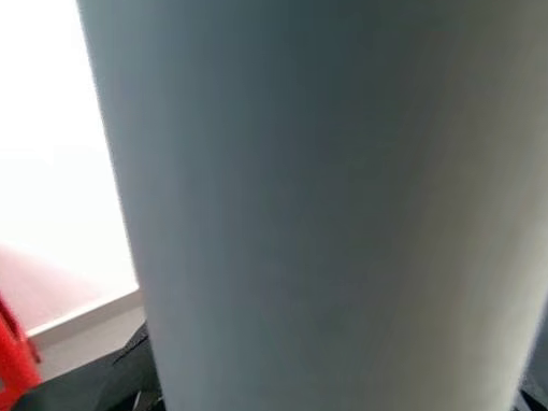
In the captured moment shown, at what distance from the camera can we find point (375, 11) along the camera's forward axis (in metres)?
0.04

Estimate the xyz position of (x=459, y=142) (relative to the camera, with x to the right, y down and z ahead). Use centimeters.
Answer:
(1.6, -0.6, 3.8)

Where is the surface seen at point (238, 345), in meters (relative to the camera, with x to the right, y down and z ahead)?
(-0.004, 0.015, 0.046)

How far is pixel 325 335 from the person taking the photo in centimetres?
4.4

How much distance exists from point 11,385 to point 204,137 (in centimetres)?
107.8

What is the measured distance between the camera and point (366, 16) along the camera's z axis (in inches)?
1.42

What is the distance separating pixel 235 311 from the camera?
4.4 centimetres

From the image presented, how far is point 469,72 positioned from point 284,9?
17 millimetres

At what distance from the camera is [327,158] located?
0.04 m

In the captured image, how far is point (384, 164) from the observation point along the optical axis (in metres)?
0.04

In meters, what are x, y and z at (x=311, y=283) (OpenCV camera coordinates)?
(0.004, 0.008, 0.042)

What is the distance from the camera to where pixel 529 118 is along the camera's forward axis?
39mm

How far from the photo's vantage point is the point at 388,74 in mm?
37

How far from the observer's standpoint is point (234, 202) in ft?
0.13

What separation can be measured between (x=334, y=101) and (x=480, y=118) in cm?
1.3
